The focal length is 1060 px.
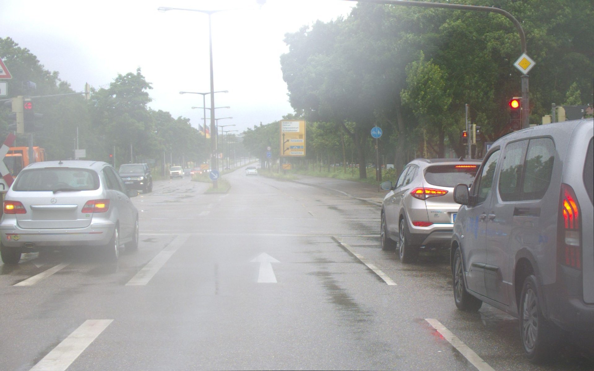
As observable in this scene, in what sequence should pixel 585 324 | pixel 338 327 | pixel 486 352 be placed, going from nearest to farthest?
pixel 585 324, pixel 486 352, pixel 338 327

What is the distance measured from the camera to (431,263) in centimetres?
1577

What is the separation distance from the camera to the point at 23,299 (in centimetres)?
1154

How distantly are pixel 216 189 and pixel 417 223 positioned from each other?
4059 cm

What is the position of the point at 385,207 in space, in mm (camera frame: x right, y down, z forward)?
(1352, 380, 15918)

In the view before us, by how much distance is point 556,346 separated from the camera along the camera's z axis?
724 centimetres

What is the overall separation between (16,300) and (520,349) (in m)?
6.28

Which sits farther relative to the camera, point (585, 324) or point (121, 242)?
point (121, 242)

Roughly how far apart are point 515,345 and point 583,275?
0.65 meters

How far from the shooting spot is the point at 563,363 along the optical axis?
23.4 feet

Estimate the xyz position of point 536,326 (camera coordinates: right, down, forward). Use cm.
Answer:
(165, 98, 724)

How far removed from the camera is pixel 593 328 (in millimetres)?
7143

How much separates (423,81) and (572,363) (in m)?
49.3

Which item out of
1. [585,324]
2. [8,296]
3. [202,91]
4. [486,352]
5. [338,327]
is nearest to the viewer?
[585,324]

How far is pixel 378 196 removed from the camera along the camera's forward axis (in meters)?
15.8

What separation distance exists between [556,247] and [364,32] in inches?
2404

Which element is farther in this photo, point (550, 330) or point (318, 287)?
point (318, 287)

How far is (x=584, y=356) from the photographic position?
23.4 ft

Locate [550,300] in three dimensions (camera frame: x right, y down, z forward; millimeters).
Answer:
(1765, 812, 7322)

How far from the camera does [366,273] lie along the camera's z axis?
47.3 ft

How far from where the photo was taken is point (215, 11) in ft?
188

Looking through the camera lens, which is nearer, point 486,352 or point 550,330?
point 550,330

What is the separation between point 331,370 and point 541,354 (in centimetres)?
152
